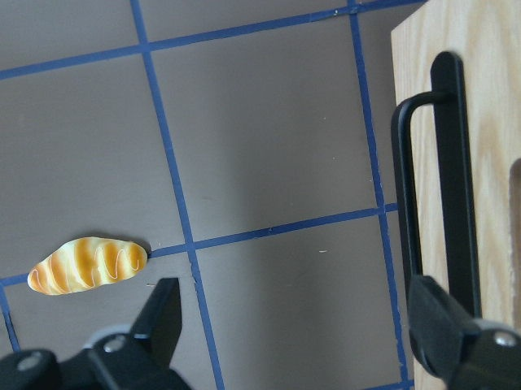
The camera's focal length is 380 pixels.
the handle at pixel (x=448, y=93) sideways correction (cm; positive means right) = 10.7
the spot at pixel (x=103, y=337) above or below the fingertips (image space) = below
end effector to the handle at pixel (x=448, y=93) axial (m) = 0.118
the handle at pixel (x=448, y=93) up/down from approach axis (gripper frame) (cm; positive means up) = 8.4
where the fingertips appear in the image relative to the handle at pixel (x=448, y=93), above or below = below
